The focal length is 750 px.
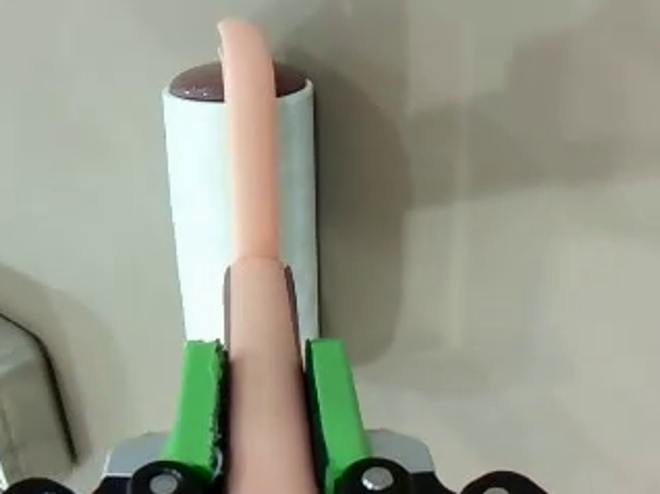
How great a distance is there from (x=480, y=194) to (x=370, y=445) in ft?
0.339

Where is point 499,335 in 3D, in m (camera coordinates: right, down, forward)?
(0.051, 0.027, 0.222)

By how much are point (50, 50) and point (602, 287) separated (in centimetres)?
25.7

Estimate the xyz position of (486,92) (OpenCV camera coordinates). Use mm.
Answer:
(42, -41, 197)

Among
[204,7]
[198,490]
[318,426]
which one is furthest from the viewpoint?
[204,7]

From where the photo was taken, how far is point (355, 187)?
0.237 metres

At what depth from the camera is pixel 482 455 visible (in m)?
0.242

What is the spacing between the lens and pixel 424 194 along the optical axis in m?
0.221

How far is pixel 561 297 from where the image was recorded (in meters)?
0.204

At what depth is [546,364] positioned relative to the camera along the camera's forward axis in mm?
215

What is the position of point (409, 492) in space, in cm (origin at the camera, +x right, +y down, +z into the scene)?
(1.2, 3.6, 10.7)

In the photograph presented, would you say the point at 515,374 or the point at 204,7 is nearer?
the point at 515,374

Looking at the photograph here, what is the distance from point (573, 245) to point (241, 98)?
3.78 inches

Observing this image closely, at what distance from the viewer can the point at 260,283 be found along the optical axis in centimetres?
17.1

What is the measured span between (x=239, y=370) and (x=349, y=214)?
4.20 inches

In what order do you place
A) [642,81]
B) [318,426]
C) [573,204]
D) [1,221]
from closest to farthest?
[318,426] → [642,81] → [573,204] → [1,221]

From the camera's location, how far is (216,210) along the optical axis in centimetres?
20.3

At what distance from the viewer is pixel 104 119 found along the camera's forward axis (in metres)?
0.310

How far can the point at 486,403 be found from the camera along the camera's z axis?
233mm

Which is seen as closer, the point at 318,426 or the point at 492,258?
the point at 318,426

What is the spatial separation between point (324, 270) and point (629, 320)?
106 mm

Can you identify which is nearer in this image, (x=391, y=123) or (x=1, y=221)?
(x=391, y=123)

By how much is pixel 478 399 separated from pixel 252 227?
0.101 metres
